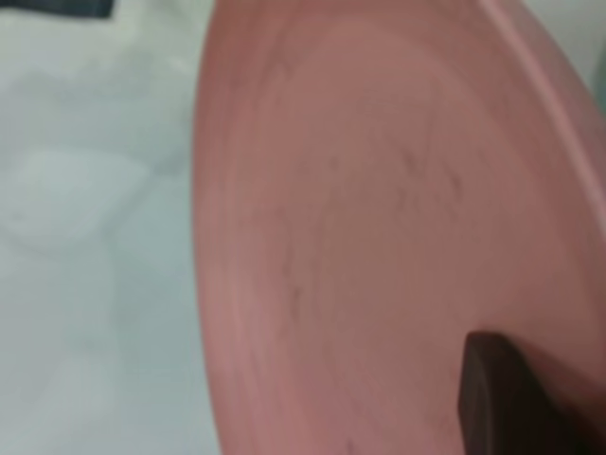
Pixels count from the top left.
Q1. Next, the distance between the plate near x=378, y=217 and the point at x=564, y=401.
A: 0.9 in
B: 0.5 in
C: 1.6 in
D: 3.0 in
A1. D

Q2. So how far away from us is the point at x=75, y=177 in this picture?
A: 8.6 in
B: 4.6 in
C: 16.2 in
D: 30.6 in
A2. C

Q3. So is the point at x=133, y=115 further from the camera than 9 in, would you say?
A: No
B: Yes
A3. B

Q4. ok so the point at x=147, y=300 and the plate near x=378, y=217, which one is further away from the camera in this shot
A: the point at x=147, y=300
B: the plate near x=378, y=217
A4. A

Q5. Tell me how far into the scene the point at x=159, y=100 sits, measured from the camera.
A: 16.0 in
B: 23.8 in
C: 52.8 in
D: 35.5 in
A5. A

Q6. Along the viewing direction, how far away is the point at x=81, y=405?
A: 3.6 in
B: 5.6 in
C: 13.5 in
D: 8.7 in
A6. C

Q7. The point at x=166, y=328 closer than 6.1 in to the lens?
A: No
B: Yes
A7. A

